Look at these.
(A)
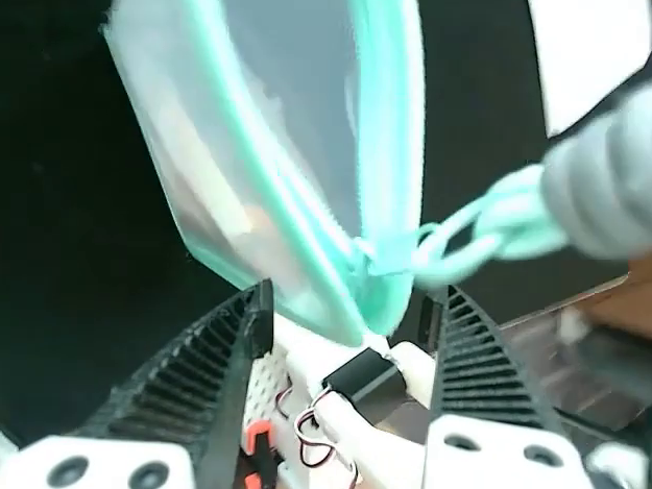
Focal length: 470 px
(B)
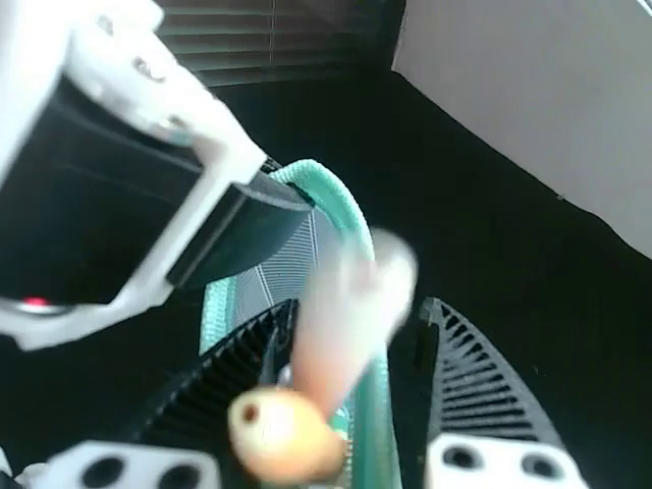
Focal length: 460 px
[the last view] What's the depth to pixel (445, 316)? 12.4 cm
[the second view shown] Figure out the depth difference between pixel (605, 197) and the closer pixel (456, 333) 41.1 cm
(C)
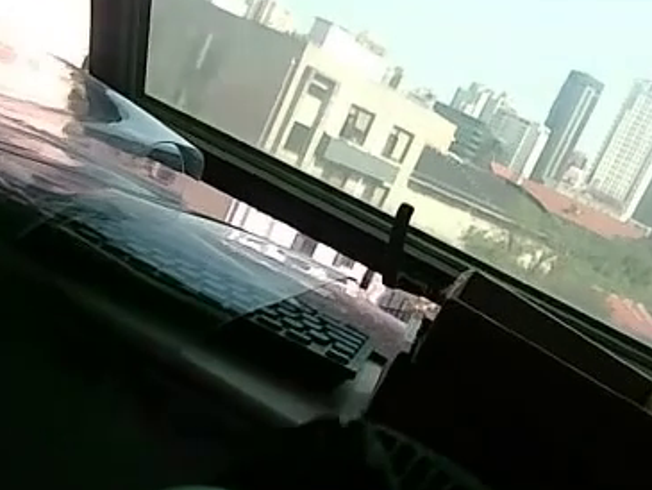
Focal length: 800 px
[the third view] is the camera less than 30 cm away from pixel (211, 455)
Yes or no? no
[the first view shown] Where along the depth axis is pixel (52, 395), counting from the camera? 29.9 cm
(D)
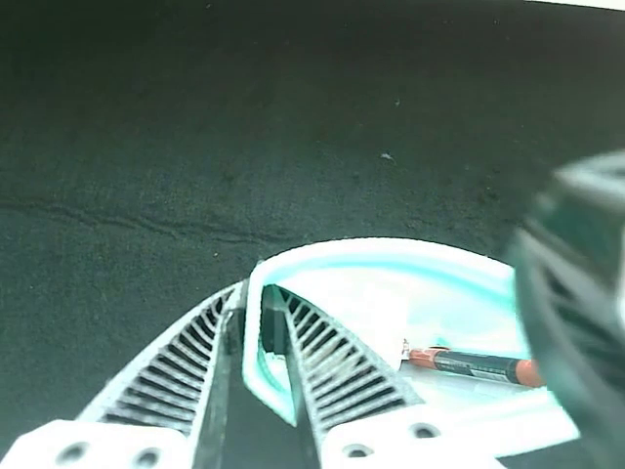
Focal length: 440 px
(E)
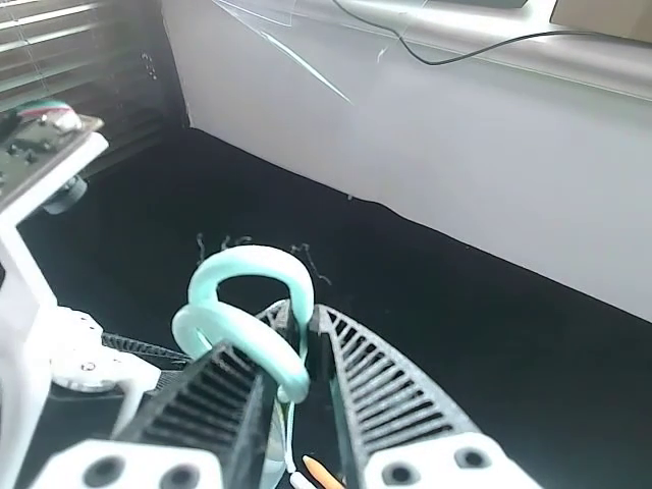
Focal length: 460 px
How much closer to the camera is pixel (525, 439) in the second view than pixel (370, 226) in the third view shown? 88.8 cm
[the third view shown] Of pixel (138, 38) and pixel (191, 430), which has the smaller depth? pixel (191, 430)
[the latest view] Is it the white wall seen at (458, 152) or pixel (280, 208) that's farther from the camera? pixel (280, 208)
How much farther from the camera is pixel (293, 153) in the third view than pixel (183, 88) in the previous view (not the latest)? 58.1 cm
